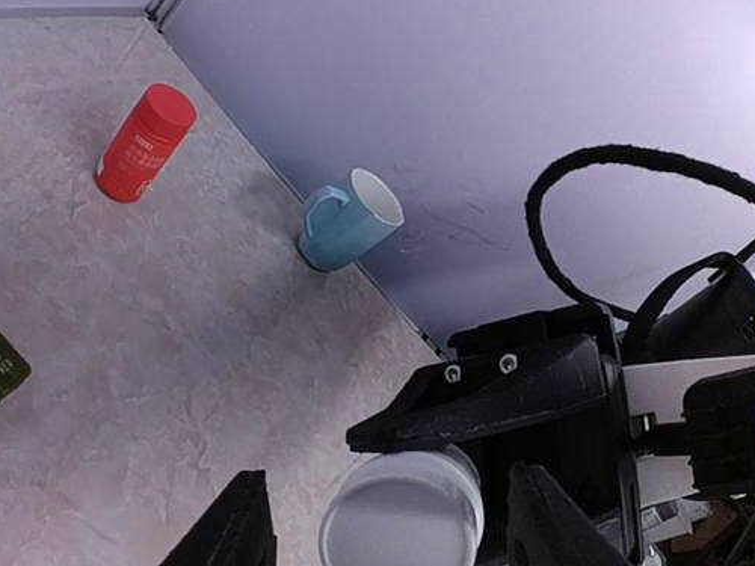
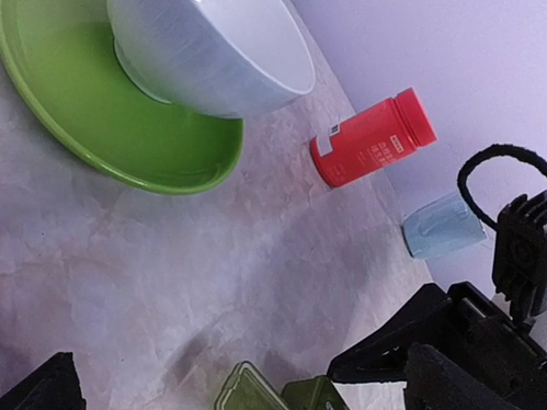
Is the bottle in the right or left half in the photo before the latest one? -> Left.
